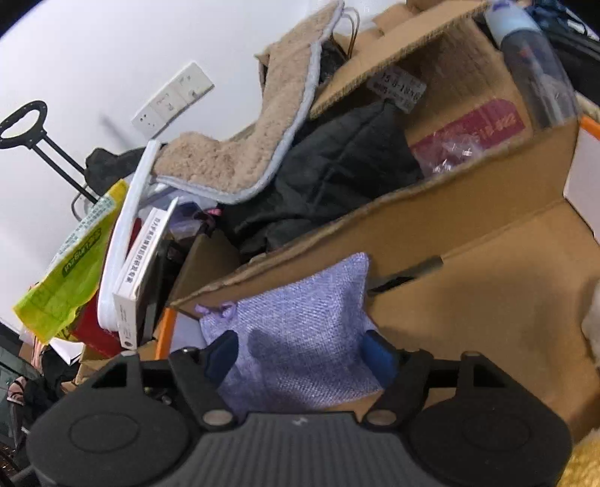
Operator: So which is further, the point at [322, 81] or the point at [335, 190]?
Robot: point at [322, 81]
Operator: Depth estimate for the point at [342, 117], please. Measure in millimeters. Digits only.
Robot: 174
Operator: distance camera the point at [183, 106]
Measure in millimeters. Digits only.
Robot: 587
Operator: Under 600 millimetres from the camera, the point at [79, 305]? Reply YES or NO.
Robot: YES
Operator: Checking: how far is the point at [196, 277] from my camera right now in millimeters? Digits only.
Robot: 237
